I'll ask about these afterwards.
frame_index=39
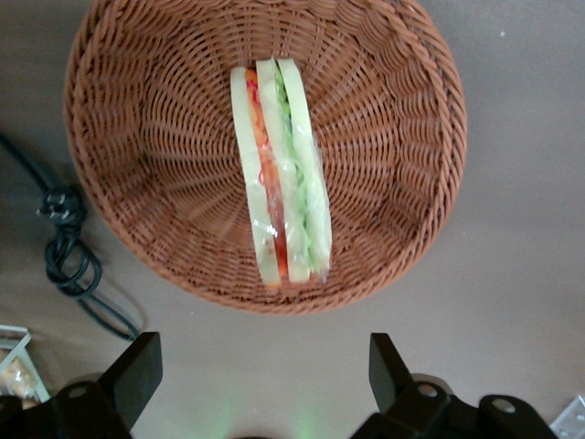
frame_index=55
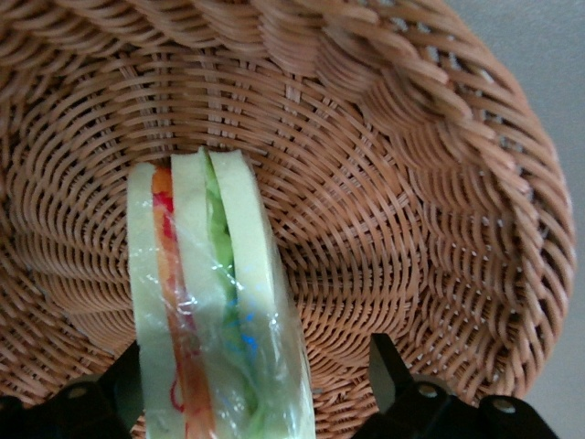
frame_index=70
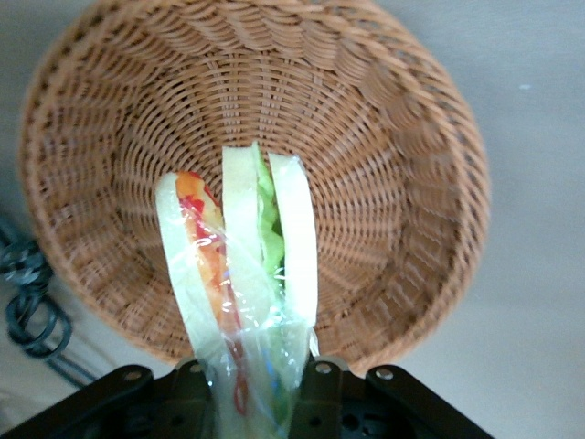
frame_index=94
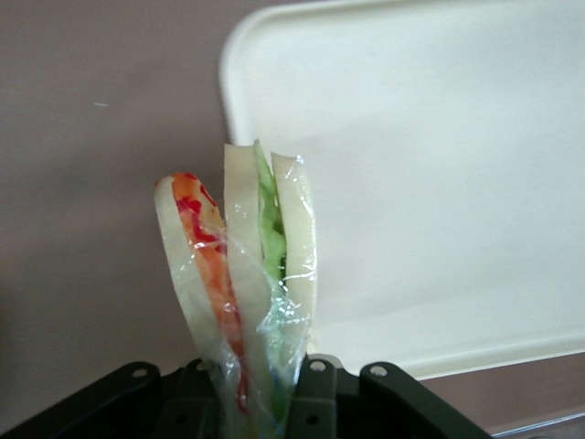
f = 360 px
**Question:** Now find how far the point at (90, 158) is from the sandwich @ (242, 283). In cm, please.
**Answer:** 14.8

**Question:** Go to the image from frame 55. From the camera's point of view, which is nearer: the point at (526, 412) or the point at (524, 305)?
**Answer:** point at (526, 412)

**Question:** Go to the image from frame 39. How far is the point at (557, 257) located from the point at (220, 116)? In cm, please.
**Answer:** 34.1

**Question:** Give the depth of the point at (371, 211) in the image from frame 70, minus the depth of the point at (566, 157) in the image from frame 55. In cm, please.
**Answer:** 10.1

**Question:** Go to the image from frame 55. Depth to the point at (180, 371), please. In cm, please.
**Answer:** 11.9

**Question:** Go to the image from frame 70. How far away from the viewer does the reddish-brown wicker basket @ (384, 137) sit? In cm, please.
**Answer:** 23.1

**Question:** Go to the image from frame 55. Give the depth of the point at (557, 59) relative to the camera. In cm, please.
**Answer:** 13.4

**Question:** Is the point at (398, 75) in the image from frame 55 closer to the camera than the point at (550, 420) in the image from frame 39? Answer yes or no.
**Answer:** yes

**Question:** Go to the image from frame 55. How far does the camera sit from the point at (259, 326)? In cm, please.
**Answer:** 12.0

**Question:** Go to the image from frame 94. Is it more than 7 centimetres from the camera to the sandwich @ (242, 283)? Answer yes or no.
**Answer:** yes

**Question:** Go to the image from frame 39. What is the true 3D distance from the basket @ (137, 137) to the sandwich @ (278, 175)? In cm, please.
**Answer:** 15.1

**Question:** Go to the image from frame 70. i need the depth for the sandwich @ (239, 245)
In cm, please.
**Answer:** 12.0

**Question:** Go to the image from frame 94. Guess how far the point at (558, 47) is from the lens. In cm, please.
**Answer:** 21.2

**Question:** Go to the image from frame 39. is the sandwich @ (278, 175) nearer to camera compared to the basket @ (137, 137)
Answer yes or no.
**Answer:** yes

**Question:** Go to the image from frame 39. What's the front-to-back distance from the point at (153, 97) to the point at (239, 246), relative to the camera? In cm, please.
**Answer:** 7.1

